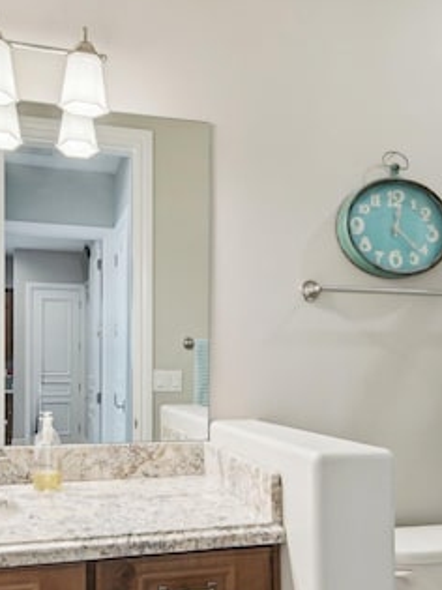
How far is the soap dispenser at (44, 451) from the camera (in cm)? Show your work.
Opposite edges: (46, 410), (46, 491)
Physical span ≈ 20.9 cm
Apparent span = 491 − 410 = 81 px
Focal length ≈ 620 px
Distance = focal length × physical span ÷ apparent span = 620 × 20.9 ÷ 81 = 160.0 cm
